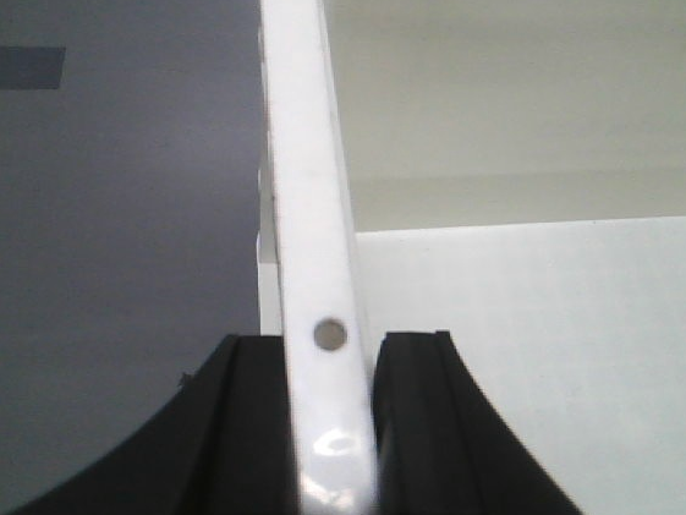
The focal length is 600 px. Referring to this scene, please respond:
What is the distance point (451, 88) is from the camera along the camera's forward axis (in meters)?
0.303

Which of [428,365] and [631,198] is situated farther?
[631,198]

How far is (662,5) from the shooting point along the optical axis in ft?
0.793

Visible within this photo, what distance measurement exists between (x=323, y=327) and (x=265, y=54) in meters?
0.075

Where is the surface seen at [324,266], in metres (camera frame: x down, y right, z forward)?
(0.002, -0.003, 0.115)

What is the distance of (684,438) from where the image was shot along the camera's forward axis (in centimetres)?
60.1

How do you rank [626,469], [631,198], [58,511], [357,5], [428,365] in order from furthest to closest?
[631,198] > [626,469] > [357,5] > [428,365] > [58,511]

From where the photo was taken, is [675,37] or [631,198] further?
[631,198]

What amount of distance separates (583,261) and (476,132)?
51.8cm

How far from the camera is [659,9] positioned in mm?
244

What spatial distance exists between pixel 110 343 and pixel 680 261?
0.975 meters

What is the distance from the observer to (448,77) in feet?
0.941

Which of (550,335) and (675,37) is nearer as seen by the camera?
(675,37)

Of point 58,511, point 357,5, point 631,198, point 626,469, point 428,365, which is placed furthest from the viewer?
point 631,198

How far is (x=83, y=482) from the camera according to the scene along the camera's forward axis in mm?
75

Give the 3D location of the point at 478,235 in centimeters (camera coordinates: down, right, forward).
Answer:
(-3.2, 19.4, 87.2)

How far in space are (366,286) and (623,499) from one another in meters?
0.339

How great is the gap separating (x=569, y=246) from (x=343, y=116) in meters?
0.637

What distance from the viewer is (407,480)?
79 mm

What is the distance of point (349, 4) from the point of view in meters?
0.221

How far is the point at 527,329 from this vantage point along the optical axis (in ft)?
2.358

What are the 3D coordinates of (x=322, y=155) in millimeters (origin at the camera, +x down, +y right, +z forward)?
(-22, -4, 130)

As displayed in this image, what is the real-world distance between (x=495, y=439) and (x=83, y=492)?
5.3 cm
